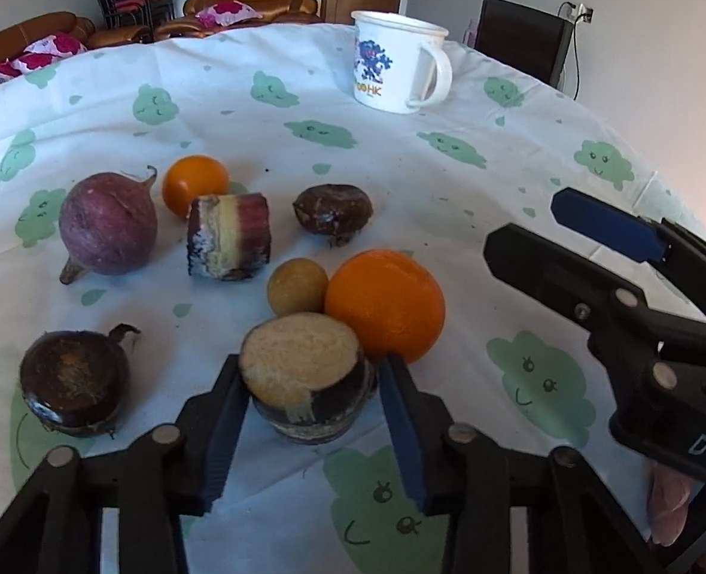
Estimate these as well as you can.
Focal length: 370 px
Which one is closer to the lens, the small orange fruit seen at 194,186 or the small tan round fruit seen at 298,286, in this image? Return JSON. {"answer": "small tan round fruit"}
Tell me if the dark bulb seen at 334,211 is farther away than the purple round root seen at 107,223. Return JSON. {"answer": true}
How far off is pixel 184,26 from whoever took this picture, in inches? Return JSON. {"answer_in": 92.1}
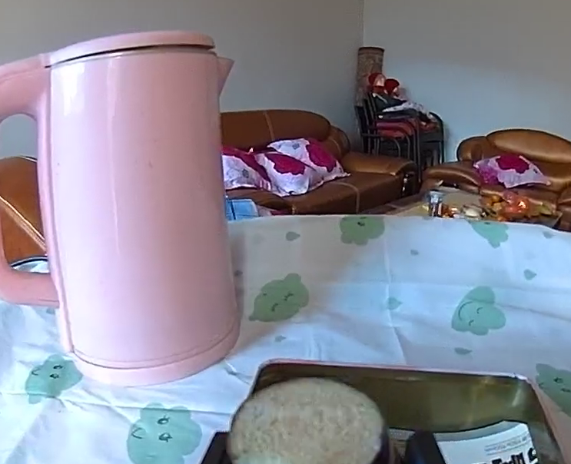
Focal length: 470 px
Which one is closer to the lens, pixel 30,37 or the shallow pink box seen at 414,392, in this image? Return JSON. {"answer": "shallow pink box seen at 414,392"}
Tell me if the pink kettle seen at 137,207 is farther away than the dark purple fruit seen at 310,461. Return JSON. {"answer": true}
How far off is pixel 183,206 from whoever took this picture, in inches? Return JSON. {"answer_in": 11.9}
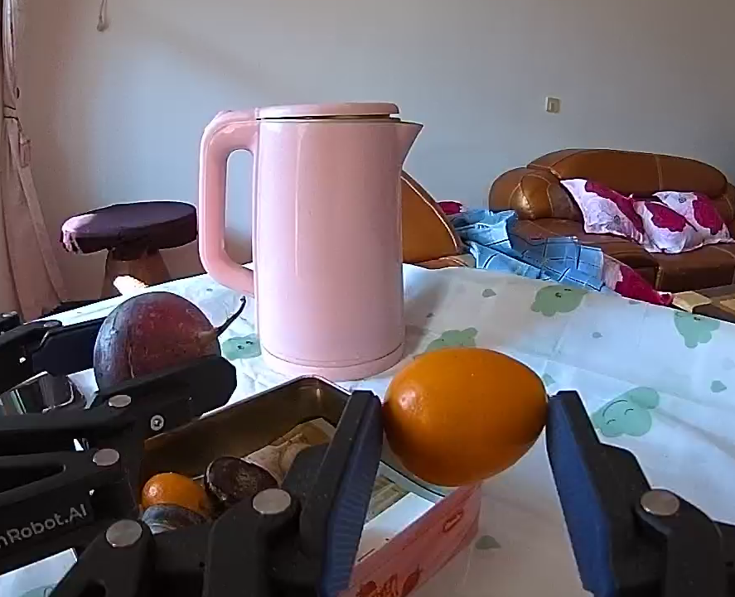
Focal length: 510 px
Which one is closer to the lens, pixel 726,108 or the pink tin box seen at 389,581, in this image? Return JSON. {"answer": "pink tin box seen at 389,581"}
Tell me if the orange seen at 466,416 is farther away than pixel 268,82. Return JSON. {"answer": false}
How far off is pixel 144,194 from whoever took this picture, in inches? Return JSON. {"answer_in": 90.8}
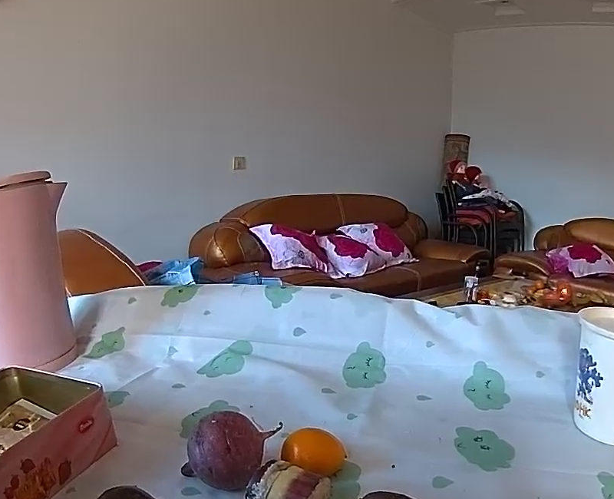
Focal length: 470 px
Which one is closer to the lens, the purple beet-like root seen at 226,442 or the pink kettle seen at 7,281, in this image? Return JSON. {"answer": "purple beet-like root"}
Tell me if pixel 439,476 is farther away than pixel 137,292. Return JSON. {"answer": false}
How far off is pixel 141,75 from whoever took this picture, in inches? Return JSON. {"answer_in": 104.2}
